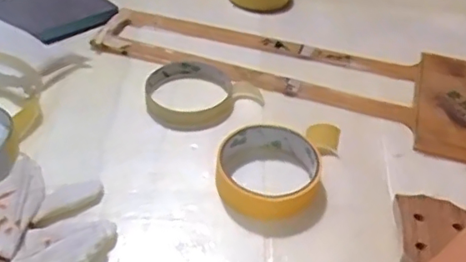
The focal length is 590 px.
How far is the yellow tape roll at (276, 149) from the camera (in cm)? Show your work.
Endpoints: (217, 153), (335, 153)
Real size ≈ 10.0 cm
Apparent size = 335 − 217 = 118 px
Depth = focal length × real size ÷ apparent size = 590 × 10.0 ÷ 118 = 50.0 cm
